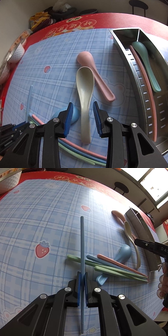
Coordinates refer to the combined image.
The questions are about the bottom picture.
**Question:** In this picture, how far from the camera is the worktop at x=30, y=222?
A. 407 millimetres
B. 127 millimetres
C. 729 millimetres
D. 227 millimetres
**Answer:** B

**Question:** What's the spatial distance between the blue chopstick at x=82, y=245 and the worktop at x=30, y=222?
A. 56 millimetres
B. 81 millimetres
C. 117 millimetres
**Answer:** C

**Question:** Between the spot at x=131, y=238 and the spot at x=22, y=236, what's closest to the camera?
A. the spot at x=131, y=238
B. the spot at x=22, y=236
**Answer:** B

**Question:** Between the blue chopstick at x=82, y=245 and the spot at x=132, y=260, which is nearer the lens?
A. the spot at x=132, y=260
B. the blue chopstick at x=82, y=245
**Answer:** B

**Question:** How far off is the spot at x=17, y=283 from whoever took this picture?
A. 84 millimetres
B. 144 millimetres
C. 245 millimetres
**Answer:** A

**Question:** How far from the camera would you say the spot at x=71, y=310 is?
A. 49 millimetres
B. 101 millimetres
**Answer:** B

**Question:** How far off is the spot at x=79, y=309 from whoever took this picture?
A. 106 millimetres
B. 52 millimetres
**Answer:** A

